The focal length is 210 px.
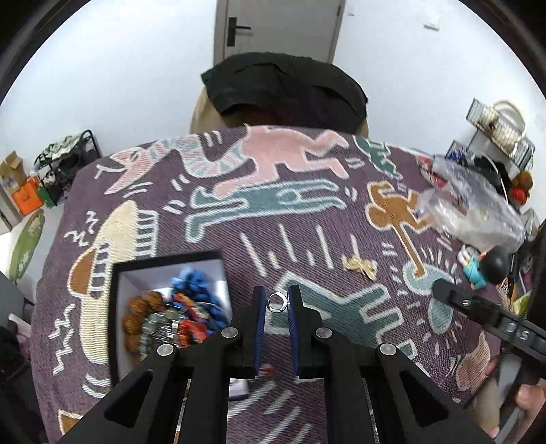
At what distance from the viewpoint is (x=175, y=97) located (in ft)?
3.688

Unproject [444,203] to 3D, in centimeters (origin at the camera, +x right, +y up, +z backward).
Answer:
(31.9, 6.4, -29.6)

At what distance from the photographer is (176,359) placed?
64mm

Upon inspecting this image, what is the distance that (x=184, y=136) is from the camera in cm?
31.7

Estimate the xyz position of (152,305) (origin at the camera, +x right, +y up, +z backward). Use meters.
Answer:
(-0.106, -0.058, -0.153)

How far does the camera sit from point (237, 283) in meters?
0.209

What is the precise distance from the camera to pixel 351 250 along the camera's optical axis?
249 mm

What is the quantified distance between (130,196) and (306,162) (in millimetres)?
299

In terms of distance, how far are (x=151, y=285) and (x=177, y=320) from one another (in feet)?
0.165

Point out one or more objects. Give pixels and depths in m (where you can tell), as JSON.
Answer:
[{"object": "patterned purple cloth", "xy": [239, 239], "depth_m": 0.241}, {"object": "crumpled clear plastic bag", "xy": [477, 211]}, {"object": "black garment", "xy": [283, 85], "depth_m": 0.454}, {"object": "small silver ring", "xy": [277, 302]}, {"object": "black-rimmed white box", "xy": [167, 260], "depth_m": 0.158}]

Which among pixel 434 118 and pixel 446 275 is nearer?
pixel 446 275

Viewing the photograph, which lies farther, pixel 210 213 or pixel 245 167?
pixel 245 167

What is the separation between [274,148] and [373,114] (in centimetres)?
105.2

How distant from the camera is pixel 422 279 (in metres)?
0.233

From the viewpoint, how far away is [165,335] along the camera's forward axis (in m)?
0.140

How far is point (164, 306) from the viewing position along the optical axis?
15.6cm

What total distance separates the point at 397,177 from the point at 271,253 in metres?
0.327

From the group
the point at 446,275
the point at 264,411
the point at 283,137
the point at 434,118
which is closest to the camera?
the point at 264,411
